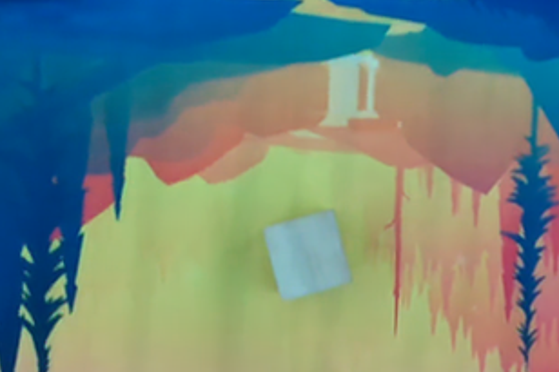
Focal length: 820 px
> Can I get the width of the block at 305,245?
28 mm
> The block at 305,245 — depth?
326 mm
